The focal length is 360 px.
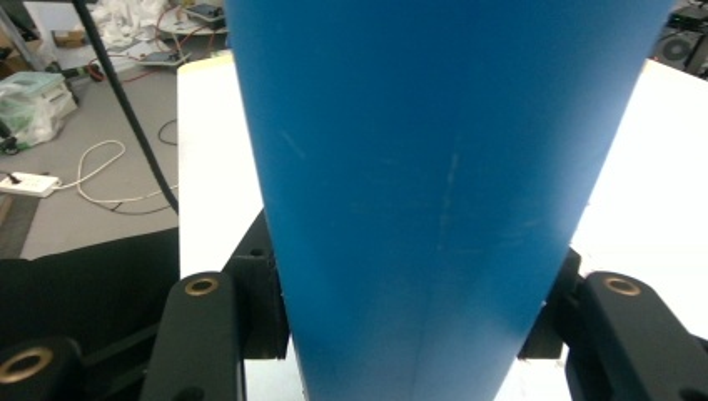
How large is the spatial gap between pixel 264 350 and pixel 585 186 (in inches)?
2.70

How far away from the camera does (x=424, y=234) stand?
49 mm

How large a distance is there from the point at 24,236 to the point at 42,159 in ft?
2.214

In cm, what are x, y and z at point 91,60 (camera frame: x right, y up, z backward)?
(-202.1, 107.3, -277.5)

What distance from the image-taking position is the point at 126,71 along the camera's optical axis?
8.776ft

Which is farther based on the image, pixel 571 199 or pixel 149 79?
pixel 149 79

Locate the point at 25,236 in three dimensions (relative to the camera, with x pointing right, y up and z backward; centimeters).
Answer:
(-137.7, -15.2, -151.7)

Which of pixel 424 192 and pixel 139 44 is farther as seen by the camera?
pixel 139 44

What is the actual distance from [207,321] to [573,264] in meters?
0.074

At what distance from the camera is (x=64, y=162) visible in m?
1.914

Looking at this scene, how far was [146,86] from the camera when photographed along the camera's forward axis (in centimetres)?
248.4

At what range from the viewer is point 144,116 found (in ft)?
7.086

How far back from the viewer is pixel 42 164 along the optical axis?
1.937 m

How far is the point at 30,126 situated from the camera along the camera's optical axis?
2.181 metres

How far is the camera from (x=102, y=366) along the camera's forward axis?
0.201 ft

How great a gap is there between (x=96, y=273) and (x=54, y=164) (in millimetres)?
2053

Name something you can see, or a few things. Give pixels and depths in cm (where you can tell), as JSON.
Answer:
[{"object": "blue bottle", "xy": [451, 191], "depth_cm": 4.5}, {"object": "bench", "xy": [206, 167]}]

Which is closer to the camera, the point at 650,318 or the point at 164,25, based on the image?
the point at 650,318
